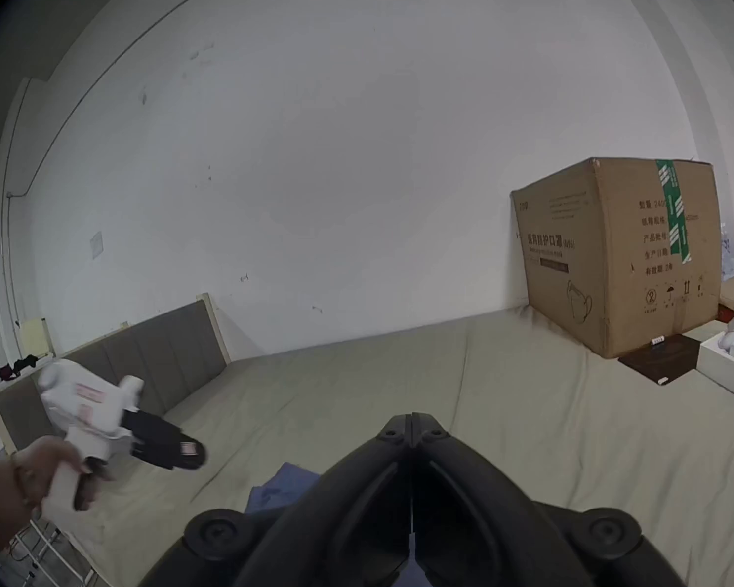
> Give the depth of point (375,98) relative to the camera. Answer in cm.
103.6
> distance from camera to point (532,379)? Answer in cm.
55.0
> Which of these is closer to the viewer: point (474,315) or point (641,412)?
point (641,412)
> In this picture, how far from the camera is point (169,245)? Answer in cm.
134.2
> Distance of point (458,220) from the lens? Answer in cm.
108.3
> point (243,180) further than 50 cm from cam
yes
